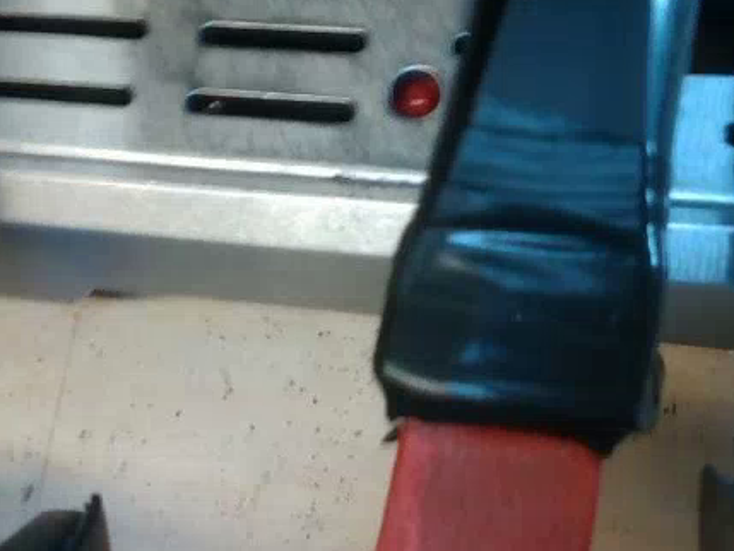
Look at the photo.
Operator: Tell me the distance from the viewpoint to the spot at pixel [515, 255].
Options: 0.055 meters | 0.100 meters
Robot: 0.100 meters
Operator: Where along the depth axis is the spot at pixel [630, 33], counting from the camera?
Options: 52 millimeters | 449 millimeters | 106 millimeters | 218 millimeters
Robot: 106 millimeters
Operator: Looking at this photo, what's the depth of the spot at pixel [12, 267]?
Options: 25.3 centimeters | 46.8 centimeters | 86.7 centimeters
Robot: 25.3 centimeters
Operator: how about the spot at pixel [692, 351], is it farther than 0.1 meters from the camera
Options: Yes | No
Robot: Yes
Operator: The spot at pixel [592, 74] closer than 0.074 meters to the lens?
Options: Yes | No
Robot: No
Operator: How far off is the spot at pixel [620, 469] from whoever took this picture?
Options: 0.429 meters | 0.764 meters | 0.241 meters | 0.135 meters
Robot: 0.241 meters
